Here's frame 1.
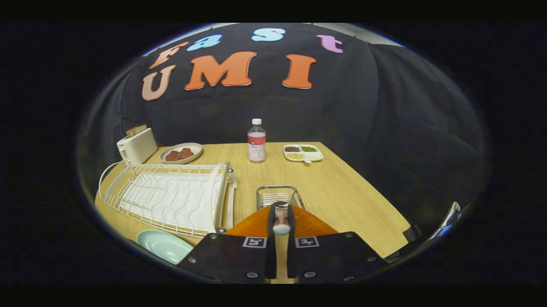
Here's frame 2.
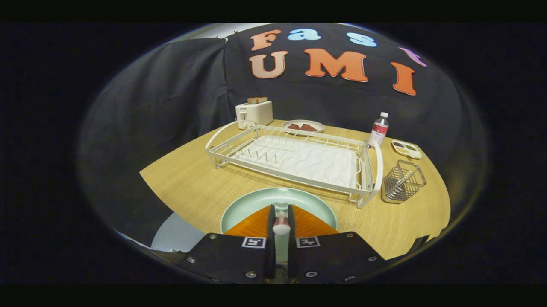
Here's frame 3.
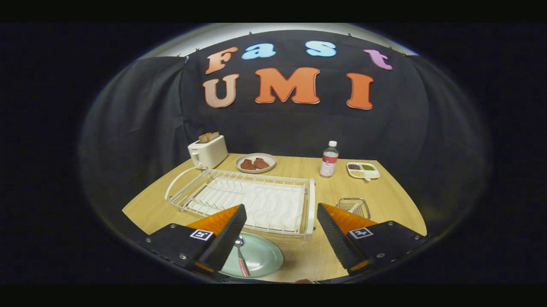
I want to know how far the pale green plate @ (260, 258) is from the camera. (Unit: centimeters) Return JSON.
{"answer_cm": 22.4}

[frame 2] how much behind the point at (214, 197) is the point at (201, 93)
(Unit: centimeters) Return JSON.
{"answer_cm": 59.0}

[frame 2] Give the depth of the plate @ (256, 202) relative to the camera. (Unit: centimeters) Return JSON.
{"answer_cm": 26.4}

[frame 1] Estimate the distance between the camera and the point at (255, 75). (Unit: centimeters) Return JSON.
{"answer_cm": 54.0}

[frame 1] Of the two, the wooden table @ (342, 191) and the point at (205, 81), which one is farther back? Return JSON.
{"answer": "point at (205, 81)"}

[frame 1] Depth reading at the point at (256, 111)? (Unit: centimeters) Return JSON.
{"answer_cm": 64.1}

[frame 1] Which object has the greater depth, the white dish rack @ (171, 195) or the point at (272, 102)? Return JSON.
{"answer": "point at (272, 102)"}

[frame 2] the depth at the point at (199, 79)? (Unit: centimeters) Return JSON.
{"answer_cm": 79.9}

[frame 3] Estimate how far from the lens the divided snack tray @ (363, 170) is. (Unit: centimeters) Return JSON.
{"answer_cm": 56.0}

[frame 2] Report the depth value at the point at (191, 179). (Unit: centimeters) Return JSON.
{"answer_cm": 34.4}

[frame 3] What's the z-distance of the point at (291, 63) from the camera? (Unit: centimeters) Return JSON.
{"answer_cm": 56.7}

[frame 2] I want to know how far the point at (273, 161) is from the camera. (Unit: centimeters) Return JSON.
{"answer_cm": 40.7}

